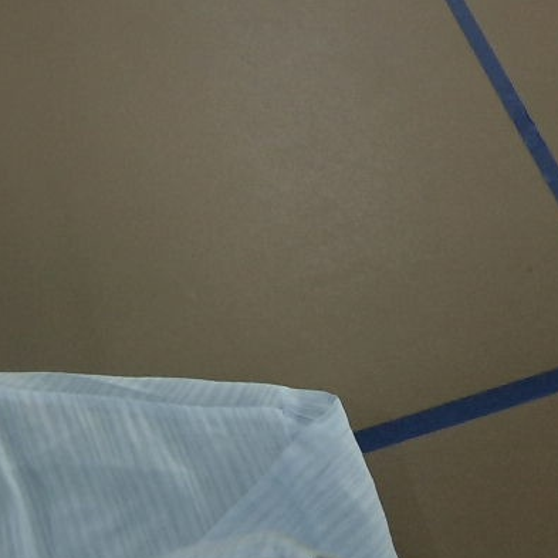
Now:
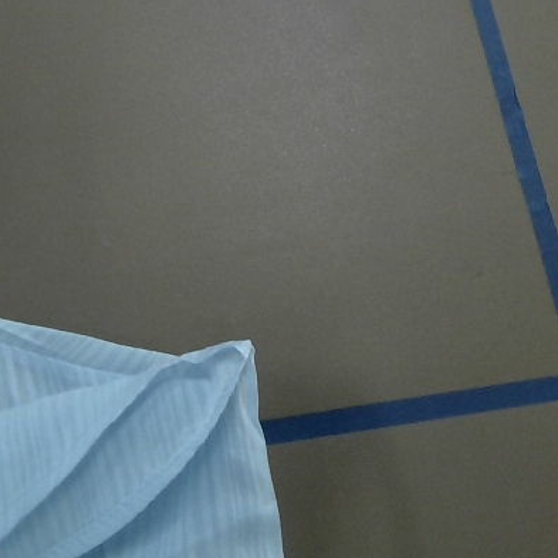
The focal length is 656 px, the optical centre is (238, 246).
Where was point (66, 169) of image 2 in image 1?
[147, 240]
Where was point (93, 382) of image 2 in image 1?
[201, 418]
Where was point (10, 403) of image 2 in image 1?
[131, 449]
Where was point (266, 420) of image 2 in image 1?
[360, 431]
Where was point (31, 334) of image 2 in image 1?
[141, 385]
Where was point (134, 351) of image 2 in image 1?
[234, 385]
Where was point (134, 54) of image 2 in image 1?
[189, 136]
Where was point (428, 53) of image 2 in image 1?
[442, 92]
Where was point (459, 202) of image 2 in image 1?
[497, 211]
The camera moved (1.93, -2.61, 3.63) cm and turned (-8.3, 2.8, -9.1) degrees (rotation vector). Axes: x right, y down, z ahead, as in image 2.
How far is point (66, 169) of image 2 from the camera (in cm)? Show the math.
In image 1: (147, 240)
Lens distortion: small
With the camera's turn undone = (147, 240) rotated by (8.3, -2.8, 9.1) degrees = (122, 127)
Disparity in x = 122 - 66 = 56 px
Pixels from centre = 122 - 238 = -116 px
Depth = (focal length * move right - pixels from centre * move ahead) / disparity = (656 * 1.93 - (-116) * 3.63) / 56 = (1266.08 - (-421.08)) / 56 = 1687.16 / 56 = 30.1 cm
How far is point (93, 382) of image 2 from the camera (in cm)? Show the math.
In image 1: (201, 418)
Lens distortion: small
With the camera's turn undone = (201, 418) rotated by (8.3, -2.8, 9.1) degrees = (151, 310)
Disparity in y = 310 - 382 = -72 px
Pixels from centre = 310 - 246 = 64 px
Depth = (focal length * move down - pixels from centre * move ahead) / disparity = (656 * (-2.61) - 64 * 3.63) / (-72) = (-1712.16 - 232.32) / (-72) = -1944.48 / (-72) = 27.0 cm
